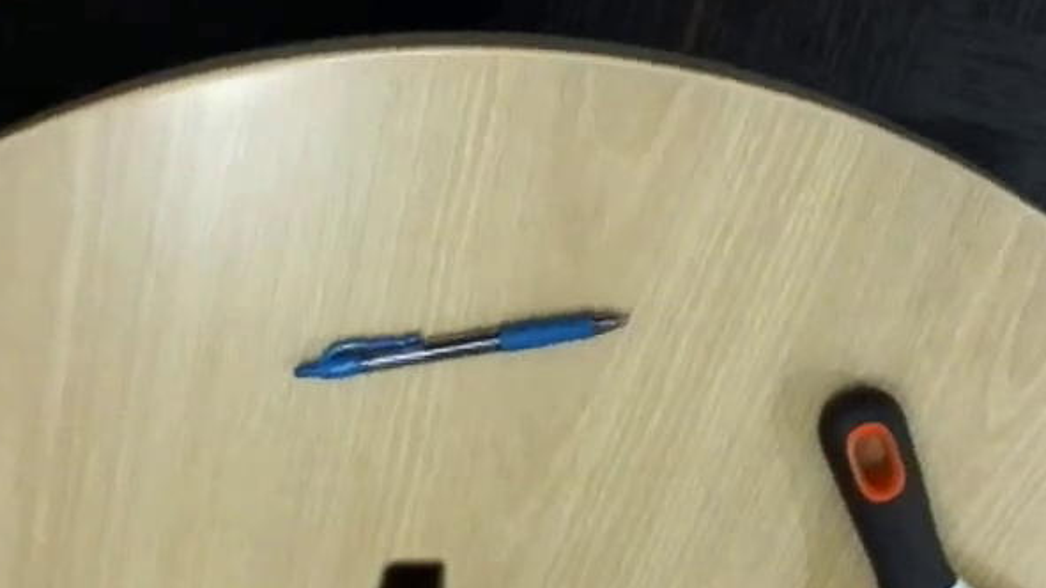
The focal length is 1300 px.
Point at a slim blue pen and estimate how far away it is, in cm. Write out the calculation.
Pixel: (462, 342)
Edges: (296, 366), (625, 316)
Apparent span = √((625 − 296)² + (366 − 316)²) = 333 px
Real span ≈ 13.9 cm
Distance = focal length × real span / apparent span = 1300 × 13.9 / 333 = 54.3 cm
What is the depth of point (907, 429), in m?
0.560
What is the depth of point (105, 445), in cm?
56.1
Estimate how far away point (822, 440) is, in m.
0.567
